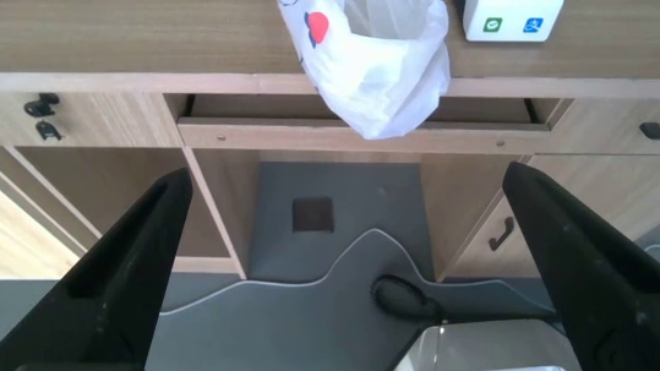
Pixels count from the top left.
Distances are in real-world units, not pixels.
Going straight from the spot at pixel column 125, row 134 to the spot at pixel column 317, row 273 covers 64.5 cm.
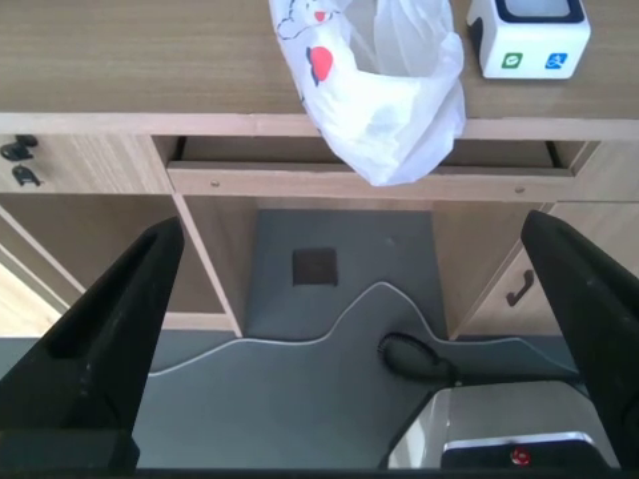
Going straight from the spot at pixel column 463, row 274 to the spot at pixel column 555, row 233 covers 85.1 cm.
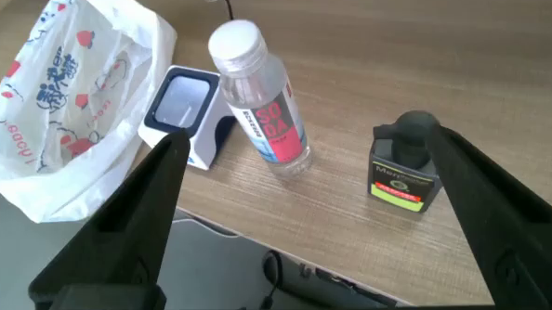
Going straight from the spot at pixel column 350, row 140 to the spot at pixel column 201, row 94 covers 19.6 cm.
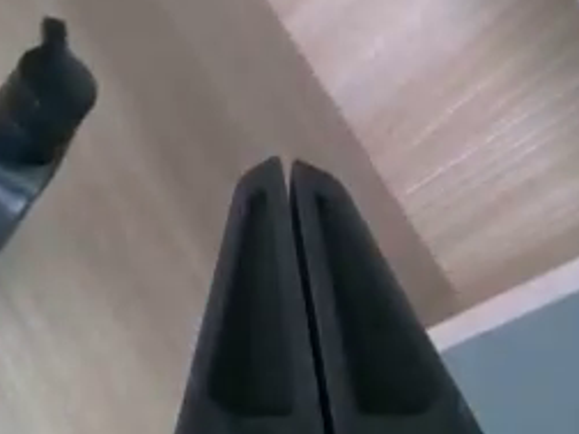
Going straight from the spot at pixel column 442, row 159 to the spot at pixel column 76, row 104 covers 37.1 cm.
